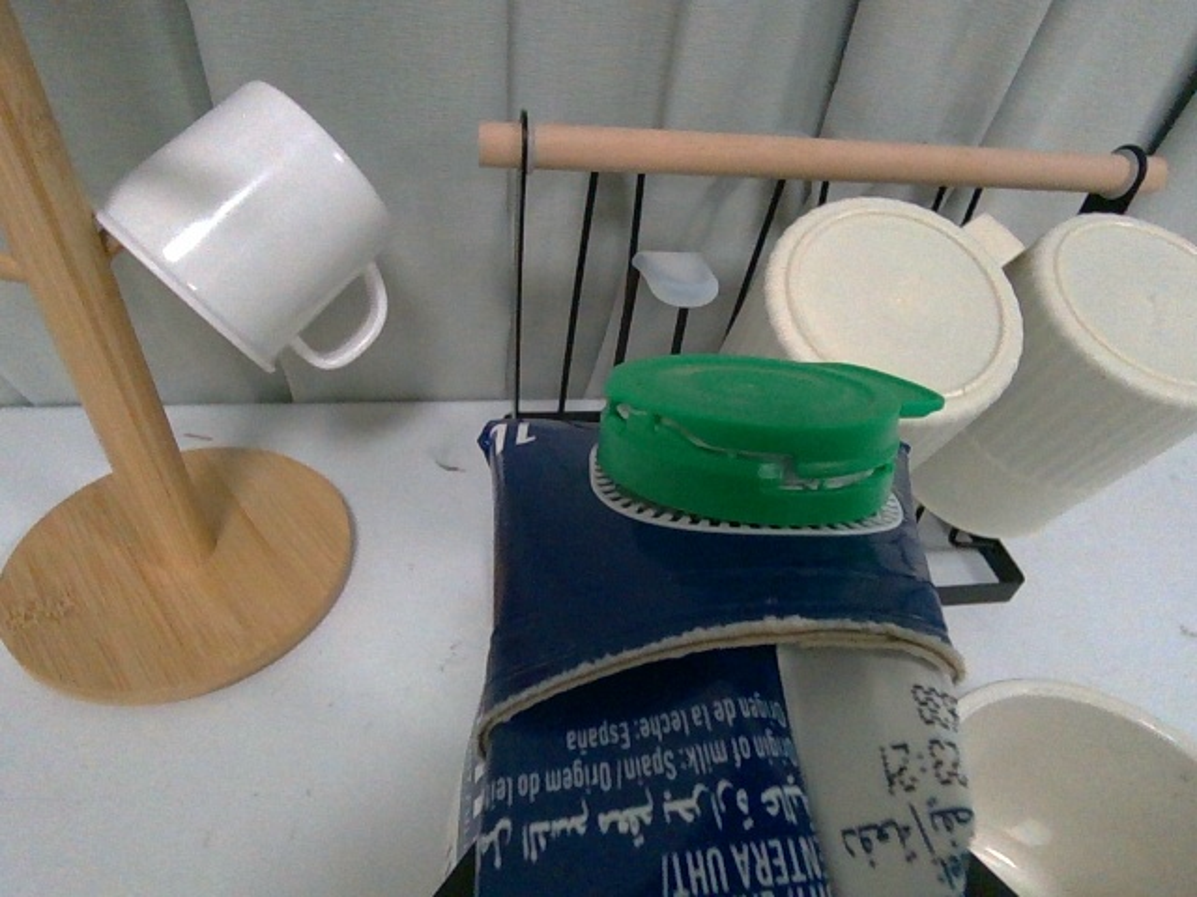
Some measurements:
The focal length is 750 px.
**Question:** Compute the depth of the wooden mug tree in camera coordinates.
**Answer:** Around 0.226 m.

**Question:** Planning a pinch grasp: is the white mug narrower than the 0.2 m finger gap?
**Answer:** Yes.

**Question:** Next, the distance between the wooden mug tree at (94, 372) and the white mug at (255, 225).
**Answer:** Around 0.069 m.

